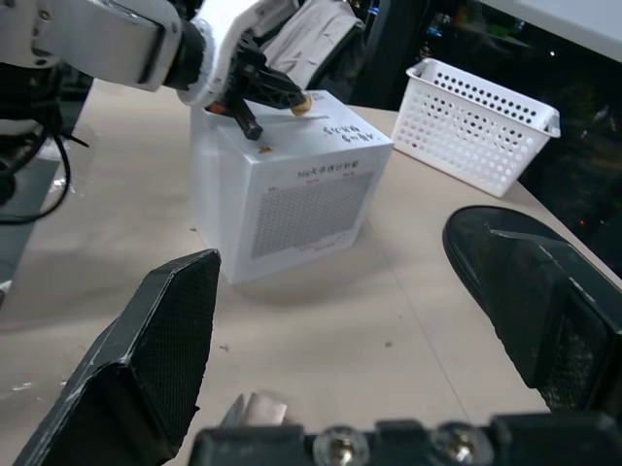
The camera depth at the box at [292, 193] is 333 mm.
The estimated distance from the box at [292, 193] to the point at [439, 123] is 399 mm.
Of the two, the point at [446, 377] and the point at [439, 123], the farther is the point at [439, 123].
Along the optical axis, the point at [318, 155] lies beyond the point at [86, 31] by 101 mm.
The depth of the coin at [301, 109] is 345 mm.
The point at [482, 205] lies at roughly 624 mm from the camera.
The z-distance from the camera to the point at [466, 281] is 463 mm.
